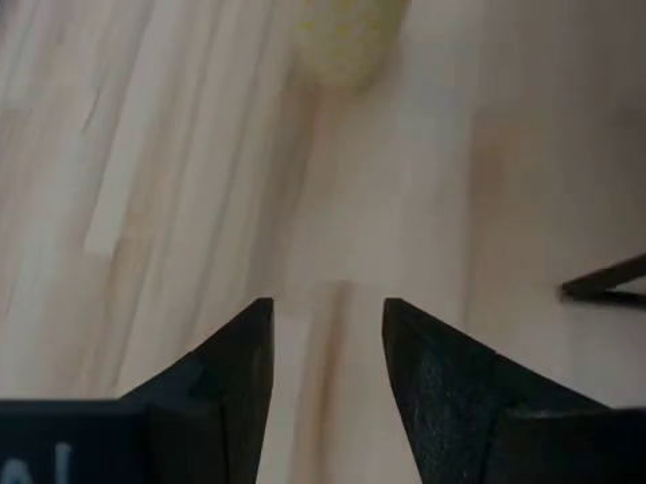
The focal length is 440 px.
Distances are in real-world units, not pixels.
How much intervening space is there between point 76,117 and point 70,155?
0.031 meters

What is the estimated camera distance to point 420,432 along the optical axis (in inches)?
3.36

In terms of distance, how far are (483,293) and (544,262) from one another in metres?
0.046

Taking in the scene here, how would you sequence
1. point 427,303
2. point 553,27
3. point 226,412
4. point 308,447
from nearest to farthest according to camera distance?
point 226,412, point 308,447, point 427,303, point 553,27

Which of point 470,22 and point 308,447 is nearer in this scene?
point 308,447

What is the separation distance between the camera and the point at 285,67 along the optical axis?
33.0 centimetres

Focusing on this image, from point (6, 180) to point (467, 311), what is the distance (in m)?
0.335

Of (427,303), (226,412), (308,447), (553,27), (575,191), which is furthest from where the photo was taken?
(553,27)

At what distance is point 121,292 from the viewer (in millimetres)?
282

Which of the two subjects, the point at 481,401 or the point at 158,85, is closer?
the point at 481,401

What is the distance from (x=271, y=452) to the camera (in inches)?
10.20

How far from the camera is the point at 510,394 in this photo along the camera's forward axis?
62 millimetres

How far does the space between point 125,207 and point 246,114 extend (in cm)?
11.0

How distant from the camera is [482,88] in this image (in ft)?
1.070

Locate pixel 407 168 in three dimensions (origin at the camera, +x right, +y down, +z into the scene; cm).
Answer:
(5.8, -5.1, 30.9)

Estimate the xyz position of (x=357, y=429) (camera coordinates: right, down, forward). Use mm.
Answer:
(20, 114, 263)

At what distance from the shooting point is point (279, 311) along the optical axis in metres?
0.281

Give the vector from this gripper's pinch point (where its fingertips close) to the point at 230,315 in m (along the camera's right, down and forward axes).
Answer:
(-0.064, 0.027, 0.170)

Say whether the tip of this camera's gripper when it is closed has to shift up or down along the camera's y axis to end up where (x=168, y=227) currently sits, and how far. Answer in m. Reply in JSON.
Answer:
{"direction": "up", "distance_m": 0.030}

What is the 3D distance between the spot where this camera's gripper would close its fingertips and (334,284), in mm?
177

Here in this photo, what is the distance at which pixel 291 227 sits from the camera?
0.296 metres

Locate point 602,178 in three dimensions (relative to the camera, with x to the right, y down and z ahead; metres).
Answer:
(0.190, -0.044, 0.308)

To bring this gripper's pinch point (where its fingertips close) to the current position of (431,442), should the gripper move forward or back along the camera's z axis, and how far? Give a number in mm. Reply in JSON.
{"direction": "back", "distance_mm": 29}

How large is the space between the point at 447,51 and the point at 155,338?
294 millimetres

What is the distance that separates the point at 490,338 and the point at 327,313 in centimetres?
10.3

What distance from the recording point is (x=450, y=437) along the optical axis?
0.073m

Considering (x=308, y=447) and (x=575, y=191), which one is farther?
(x=575, y=191)
